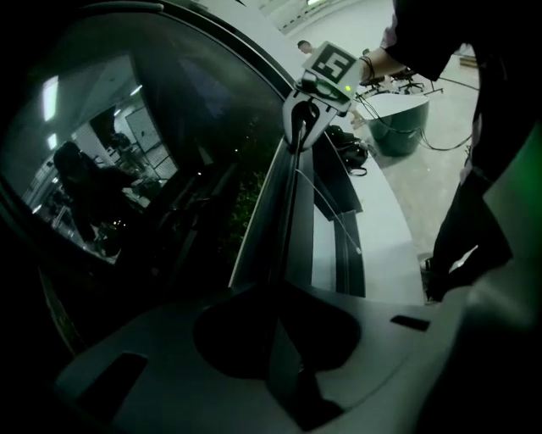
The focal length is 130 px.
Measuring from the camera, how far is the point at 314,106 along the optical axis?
179 mm

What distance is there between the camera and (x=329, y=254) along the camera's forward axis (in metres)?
0.704

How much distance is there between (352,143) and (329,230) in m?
0.722

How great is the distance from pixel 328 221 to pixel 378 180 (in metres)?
0.510

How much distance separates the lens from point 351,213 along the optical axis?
760 mm

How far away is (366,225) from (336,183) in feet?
1.119

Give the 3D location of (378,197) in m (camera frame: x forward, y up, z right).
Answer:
(0.717, 0.137, 0.710)

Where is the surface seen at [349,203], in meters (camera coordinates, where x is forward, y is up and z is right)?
(0.715, 0.087, 0.468)

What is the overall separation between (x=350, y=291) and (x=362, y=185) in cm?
73.9

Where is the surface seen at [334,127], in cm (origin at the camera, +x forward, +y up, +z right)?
(83.8, 71.5, 49.2)

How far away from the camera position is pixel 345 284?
589 mm

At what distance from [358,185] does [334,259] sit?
59.6 centimetres

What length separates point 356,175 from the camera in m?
0.902

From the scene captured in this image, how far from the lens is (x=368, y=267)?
22.83 inches

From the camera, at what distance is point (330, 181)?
24.61 inches

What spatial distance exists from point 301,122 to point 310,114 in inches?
1.05

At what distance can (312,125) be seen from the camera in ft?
0.629

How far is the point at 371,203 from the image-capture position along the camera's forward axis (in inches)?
28.75
